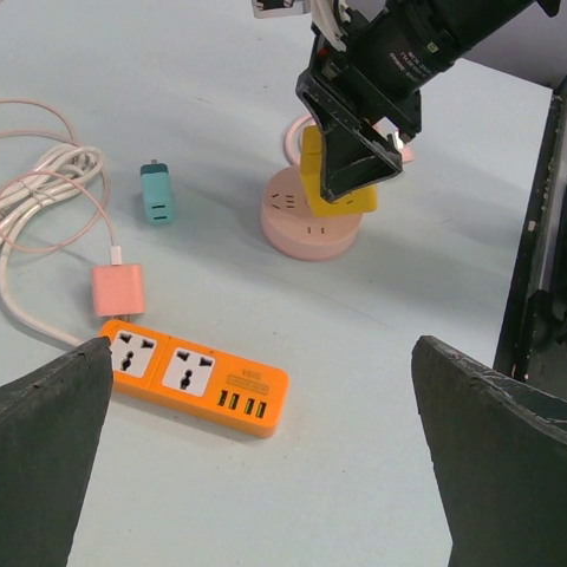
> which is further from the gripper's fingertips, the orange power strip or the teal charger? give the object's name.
The teal charger.
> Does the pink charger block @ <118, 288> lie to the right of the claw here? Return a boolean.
False
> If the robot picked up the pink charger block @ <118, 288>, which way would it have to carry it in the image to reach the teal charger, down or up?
Up.
